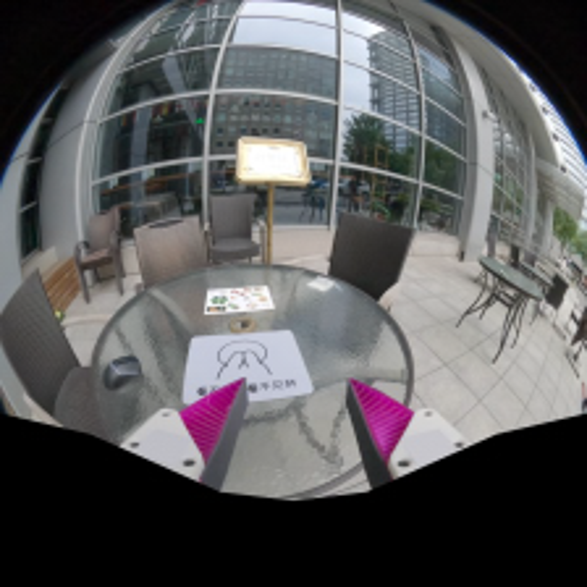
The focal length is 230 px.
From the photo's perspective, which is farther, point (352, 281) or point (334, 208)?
point (334, 208)

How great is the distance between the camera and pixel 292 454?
30.5 cm

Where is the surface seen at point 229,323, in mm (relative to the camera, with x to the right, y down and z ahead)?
(-180, 86, 617)

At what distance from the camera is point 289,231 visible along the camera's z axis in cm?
308.9

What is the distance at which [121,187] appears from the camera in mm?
2299

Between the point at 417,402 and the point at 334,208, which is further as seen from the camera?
the point at 334,208

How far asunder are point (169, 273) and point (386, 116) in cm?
382.4

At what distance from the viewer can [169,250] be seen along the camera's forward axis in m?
1.349

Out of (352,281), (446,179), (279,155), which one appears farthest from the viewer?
(446,179)

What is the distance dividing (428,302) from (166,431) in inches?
110.37

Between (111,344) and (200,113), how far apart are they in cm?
307.1

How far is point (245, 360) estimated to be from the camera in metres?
0.496

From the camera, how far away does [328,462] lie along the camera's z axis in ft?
0.955

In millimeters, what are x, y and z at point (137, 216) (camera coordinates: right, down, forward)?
(-2258, -1105, 2596)

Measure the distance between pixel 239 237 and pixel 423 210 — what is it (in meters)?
3.395

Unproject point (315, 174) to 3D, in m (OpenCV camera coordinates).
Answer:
(0.315, -1.714, 3.000)

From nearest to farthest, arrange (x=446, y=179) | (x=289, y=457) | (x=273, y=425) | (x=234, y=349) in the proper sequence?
(x=289, y=457), (x=273, y=425), (x=234, y=349), (x=446, y=179)

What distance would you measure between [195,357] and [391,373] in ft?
1.503

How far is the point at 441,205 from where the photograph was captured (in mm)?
3741

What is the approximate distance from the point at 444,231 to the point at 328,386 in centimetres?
504.5

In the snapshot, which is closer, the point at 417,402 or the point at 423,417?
the point at 423,417

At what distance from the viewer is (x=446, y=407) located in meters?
1.119

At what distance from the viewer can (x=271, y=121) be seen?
93.53 inches
